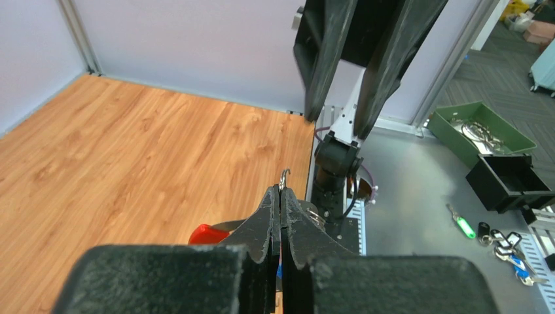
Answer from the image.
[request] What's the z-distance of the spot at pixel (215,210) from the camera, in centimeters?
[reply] around 57.5 centimeters
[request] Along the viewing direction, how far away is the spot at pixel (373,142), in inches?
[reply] around 30.4 inches
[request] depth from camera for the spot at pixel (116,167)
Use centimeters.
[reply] around 61.9 centimeters
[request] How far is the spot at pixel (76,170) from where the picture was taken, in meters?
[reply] around 0.602 meters
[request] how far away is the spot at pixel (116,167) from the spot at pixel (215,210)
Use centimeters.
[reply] around 25.1 centimeters
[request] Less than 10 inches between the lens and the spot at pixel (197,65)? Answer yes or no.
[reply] no
